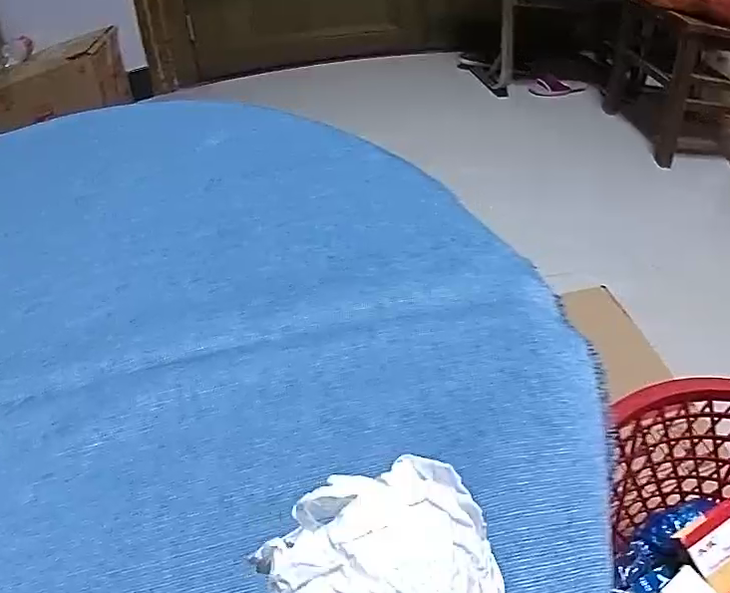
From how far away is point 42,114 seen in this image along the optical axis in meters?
1.888

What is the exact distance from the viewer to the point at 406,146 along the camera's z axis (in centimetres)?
179.1

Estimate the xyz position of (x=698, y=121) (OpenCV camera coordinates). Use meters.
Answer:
(1.157, -0.703, 1.915)

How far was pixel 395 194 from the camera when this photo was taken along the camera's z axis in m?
0.370

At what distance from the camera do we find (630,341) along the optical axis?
0.505 m

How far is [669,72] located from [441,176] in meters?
0.814

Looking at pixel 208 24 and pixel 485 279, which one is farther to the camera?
pixel 208 24

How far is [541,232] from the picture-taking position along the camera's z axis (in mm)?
1411

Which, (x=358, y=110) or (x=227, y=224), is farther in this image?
(x=358, y=110)

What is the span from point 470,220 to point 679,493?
0.212 m

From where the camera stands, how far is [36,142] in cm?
54.3

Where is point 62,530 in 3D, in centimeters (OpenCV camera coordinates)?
(-12.1, 8.5, 20.7)

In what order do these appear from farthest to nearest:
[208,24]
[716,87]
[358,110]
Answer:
[208,24]
[358,110]
[716,87]

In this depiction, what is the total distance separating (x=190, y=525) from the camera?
20.5 cm

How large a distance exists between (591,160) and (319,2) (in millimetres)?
1342

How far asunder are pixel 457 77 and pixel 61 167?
2.010m

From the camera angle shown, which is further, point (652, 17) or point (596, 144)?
point (596, 144)

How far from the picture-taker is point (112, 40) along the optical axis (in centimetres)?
210.9

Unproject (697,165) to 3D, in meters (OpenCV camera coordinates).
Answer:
(1.012, -0.468, 1.695)

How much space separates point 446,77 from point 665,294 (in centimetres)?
136.7

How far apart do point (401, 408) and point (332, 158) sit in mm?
228

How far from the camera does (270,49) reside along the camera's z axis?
2428 millimetres

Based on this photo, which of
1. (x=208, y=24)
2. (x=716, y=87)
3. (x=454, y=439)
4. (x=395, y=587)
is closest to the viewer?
(x=395, y=587)
